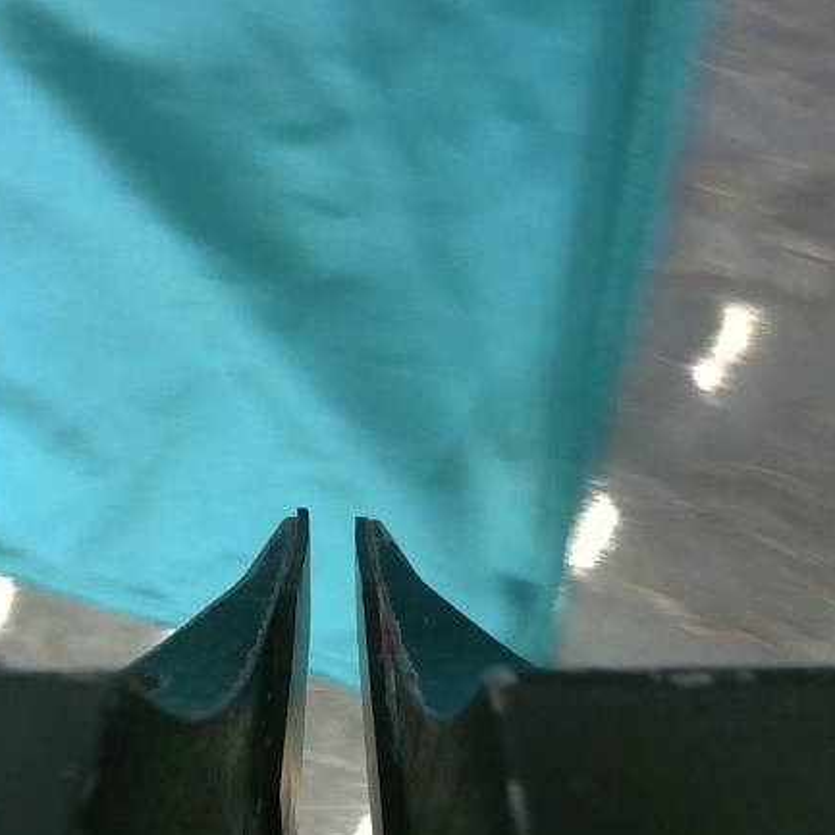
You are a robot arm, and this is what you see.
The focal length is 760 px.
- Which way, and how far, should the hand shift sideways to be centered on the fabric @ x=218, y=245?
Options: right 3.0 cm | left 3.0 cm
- left 3.0 cm
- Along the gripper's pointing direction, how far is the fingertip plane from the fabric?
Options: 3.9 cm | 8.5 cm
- 8.5 cm
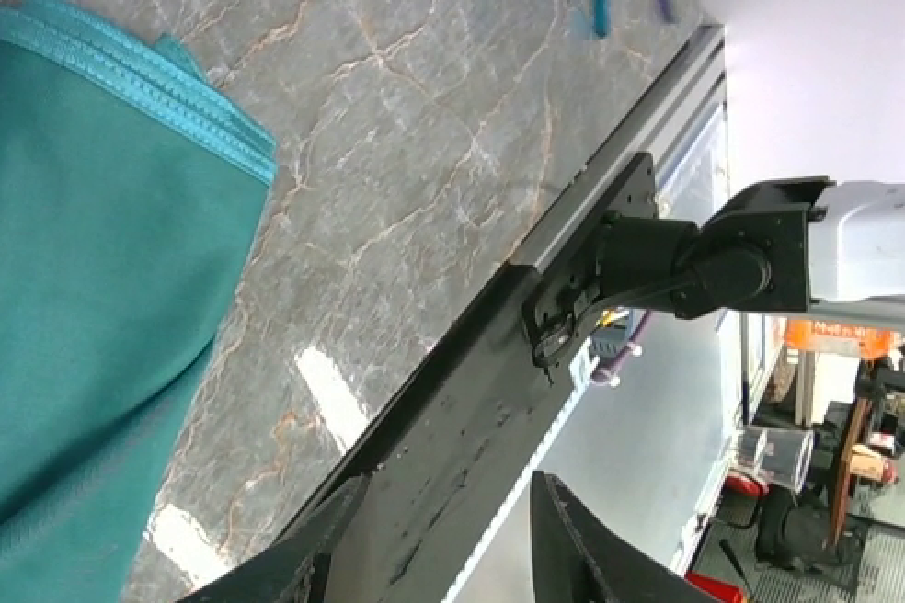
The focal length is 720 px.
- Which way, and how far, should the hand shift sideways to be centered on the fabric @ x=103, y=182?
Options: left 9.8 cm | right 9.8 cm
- left 9.8 cm
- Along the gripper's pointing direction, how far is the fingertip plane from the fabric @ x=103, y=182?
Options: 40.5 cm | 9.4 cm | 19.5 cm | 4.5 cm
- 9.4 cm
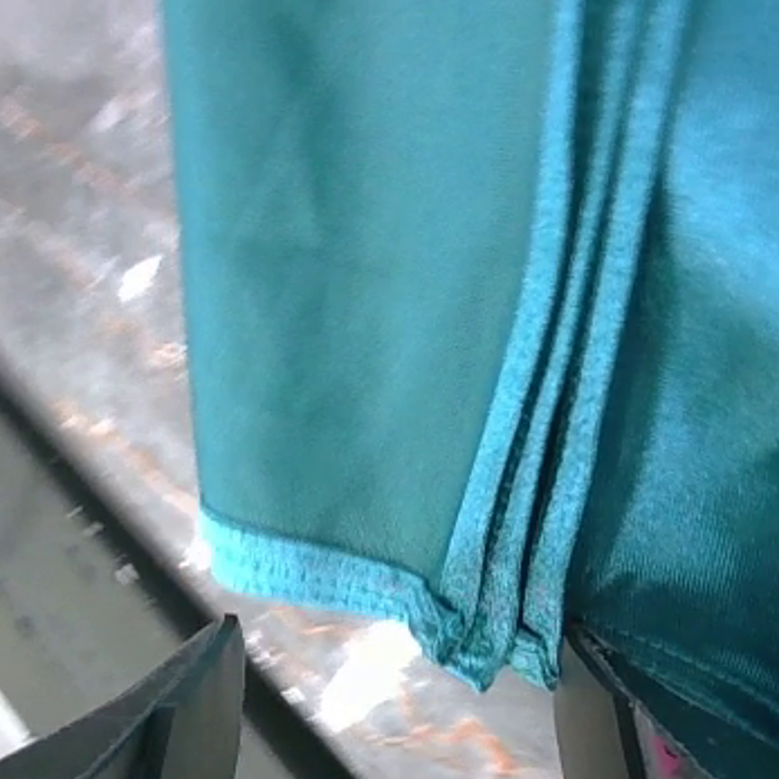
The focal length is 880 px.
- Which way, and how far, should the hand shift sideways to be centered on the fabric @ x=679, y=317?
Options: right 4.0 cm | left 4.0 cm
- right 4.0 cm
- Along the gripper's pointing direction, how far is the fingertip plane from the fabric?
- 2.0 cm
